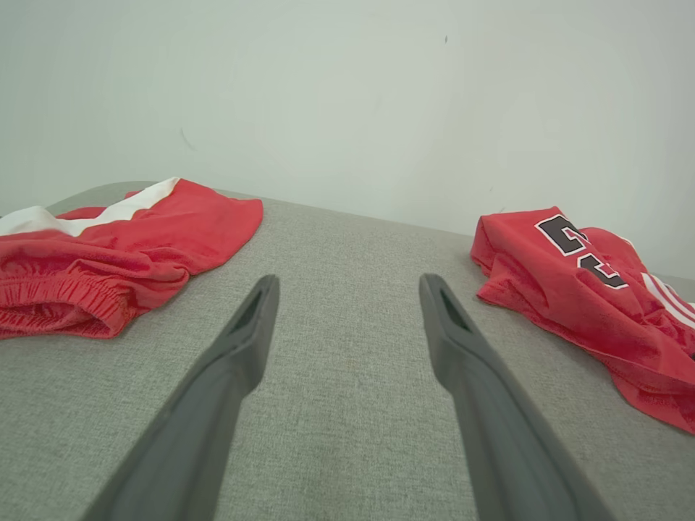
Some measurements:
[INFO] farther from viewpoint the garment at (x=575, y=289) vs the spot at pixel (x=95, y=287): The garment at (x=575, y=289).
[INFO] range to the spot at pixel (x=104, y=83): 21.1 inches.
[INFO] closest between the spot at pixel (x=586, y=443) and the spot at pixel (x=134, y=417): The spot at pixel (x=134, y=417).
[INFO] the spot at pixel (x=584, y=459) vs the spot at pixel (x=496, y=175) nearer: The spot at pixel (x=584, y=459).
